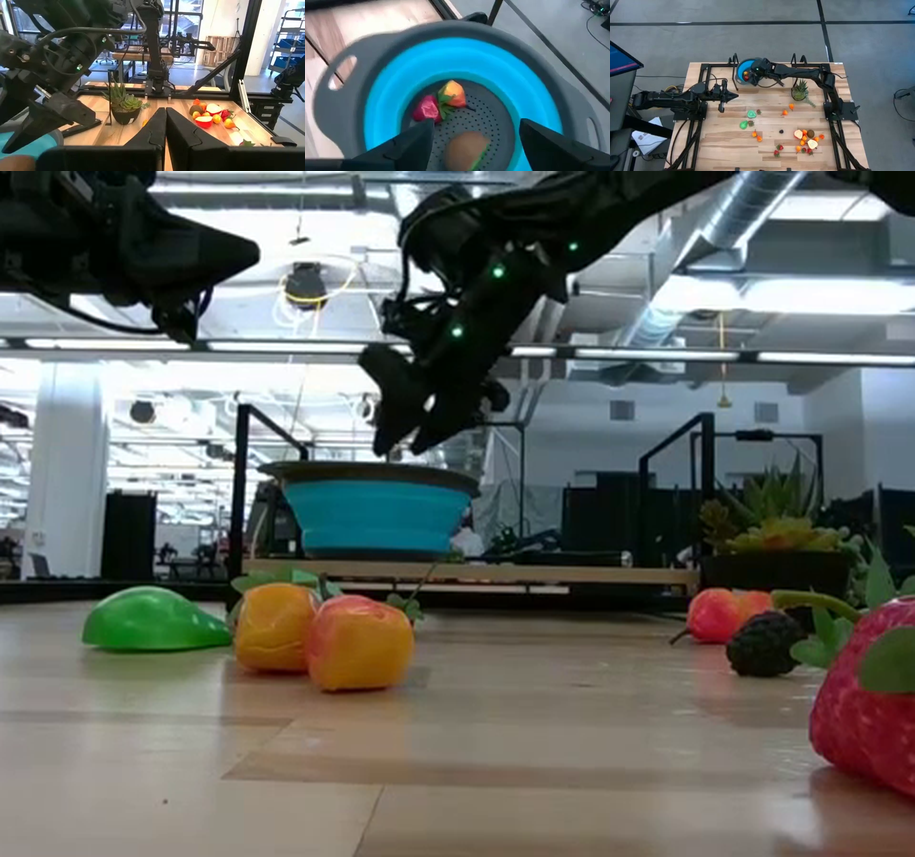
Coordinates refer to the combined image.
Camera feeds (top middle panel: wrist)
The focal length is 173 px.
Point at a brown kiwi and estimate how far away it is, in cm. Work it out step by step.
Position in the image: (465, 150)
Edges: (449, 141), (476, 164)
Span in the image = sqrt((476 - 449)**2 + (164 - 141)**2) = 35 px
Actual span ~ 3.6 cm
Distance = focal length * actual span / span in the image = 173 * 3.6 / 35 = 17.8 cm
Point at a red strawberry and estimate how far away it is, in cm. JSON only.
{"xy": [425, 109], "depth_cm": 19.1}
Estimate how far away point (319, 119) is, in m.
0.118
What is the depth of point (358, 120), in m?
0.127
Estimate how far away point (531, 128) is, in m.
0.091
